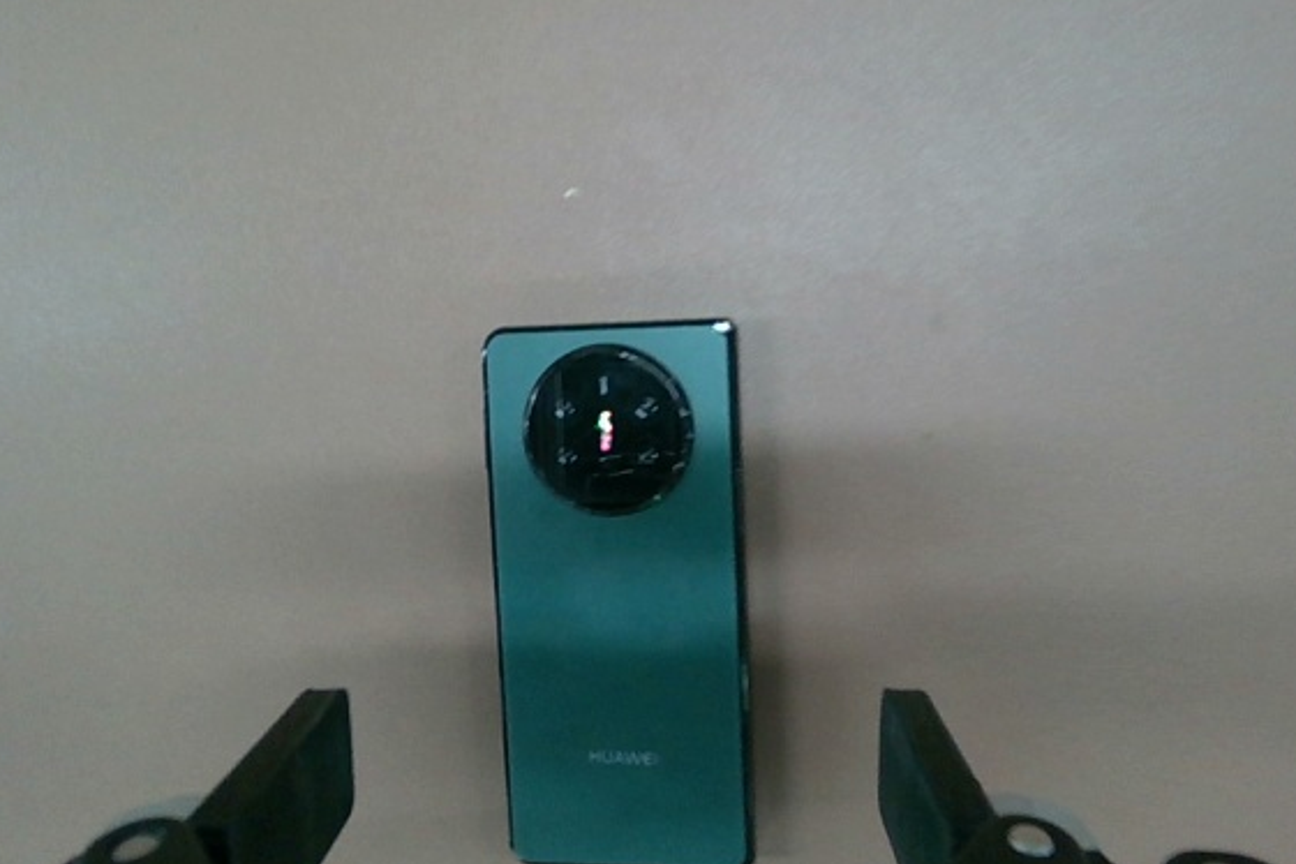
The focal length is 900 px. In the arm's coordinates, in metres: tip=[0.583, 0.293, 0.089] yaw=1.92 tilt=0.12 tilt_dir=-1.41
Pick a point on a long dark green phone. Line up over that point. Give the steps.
Long dark green phone: pixel (617, 592)
Spot straight below the gripper: (670, 578)
Offset right in the image ≈ -0.014 m
Offset up in the image ≈ -0.004 m
Image right, in the arm's axes = (cos(yaw), sin(yaw)) = (cos(1.92), sin(1.92)) = (-0.342, 0.940)
Image up, in the arm's axes = (-sin(yaw), cos(yaw)) = (-0.940, -0.342)
Move = offset right × image right + offset up × image up = -0.014 × (-0.342, 0.940) + (-0.004) × (-0.940, -0.342) = (0.009, -0.012) m
Goal = tip + move = (0.583, 0.293) + (0.009, -0.012) = (0.592, 0.281) m
Distance to move = √(0.009² + (-0.012)²) = 0.015 m
Already lined up (within 0.02 m)? 0.015 < 0.02, so yes
